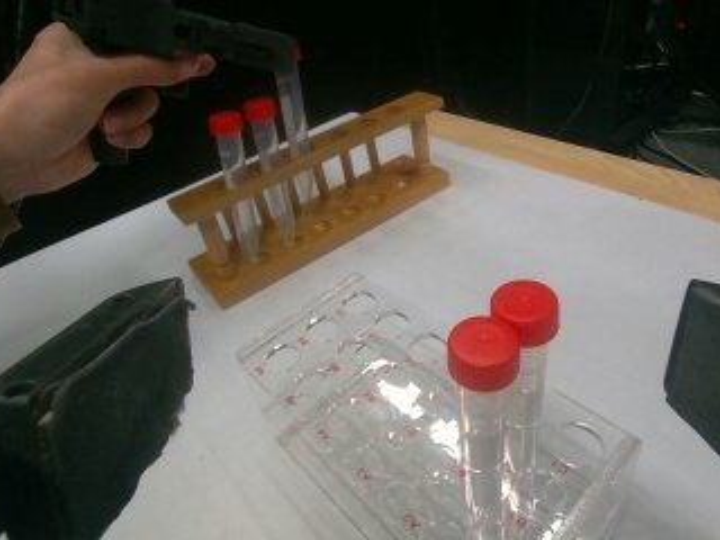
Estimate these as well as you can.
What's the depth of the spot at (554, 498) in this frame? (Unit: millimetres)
approx. 155 mm
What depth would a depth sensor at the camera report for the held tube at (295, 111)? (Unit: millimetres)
approx. 359 mm
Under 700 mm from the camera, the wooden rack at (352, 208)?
yes
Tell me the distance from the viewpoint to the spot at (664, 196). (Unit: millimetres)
approx. 425 mm
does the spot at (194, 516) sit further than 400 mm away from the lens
no
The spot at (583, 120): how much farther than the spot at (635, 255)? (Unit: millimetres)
approx. 1162 mm
